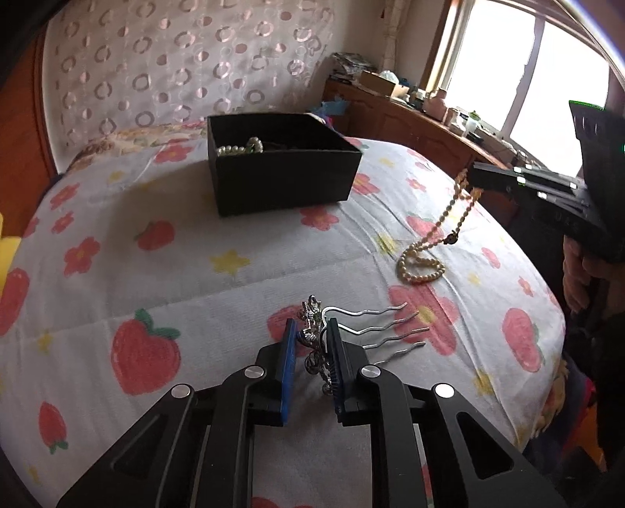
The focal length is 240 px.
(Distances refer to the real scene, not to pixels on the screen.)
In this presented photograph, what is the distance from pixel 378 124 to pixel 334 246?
1.696 metres

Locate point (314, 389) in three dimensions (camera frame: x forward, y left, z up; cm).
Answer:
(11.8, -0.1, -6.7)

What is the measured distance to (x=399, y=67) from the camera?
146.2cm

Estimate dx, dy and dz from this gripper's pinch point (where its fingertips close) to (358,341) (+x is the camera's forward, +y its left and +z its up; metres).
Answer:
(0.012, -0.029, -0.012)

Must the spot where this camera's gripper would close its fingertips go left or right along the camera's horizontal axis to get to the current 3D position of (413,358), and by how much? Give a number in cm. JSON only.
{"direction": "right", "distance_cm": 6.7}

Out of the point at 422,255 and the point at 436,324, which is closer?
the point at 436,324

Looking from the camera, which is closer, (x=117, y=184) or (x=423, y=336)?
(x=423, y=336)

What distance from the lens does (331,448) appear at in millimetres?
97

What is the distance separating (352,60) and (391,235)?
2.196 m

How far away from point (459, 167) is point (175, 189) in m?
1.394

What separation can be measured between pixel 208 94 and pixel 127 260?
77.31 inches

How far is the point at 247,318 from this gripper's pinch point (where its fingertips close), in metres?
0.040

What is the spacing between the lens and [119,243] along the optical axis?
0.150 meters

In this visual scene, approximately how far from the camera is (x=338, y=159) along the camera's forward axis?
0.191 meters

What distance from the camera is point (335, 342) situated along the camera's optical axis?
0.321 ft

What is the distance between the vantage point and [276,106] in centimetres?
173.7

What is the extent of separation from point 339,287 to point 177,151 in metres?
0.277

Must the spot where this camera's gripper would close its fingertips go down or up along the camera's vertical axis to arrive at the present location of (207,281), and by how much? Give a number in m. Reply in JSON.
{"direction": "up", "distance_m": 0.025}

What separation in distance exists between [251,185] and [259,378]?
147 mm

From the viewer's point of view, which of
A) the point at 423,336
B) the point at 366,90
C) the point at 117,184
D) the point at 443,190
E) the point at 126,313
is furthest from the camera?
the point at 366,90

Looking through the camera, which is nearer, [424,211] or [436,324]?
[436,324]

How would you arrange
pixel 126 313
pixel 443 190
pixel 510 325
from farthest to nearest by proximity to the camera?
1. pixel 443 190
2. pixel 510 325
3. pixel 126 313

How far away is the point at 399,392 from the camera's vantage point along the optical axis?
65 millimetres

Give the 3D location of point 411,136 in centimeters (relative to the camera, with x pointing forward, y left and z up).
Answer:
(129.2, -64.0, 82.9)

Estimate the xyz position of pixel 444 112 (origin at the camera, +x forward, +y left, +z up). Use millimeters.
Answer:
(1220, -910, 1053)

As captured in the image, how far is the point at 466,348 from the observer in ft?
0.495

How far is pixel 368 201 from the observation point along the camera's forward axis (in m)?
0.253
